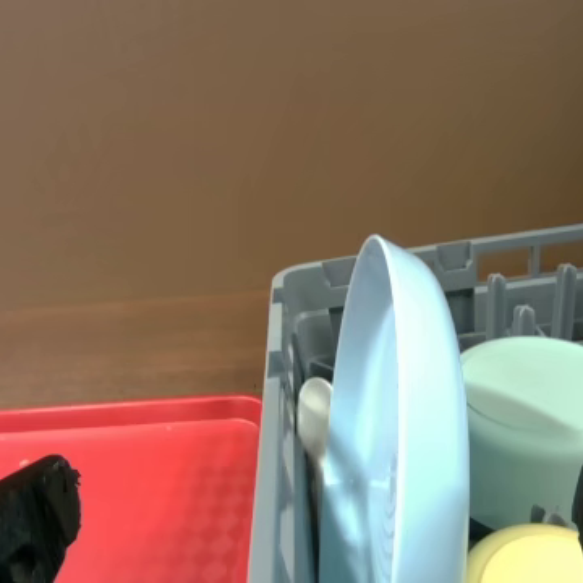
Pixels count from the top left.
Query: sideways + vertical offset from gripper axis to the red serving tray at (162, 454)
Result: 12.4 centimeters to the left and 20.5 centimeters down
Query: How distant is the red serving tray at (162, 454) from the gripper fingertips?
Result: 33.6 centimeters
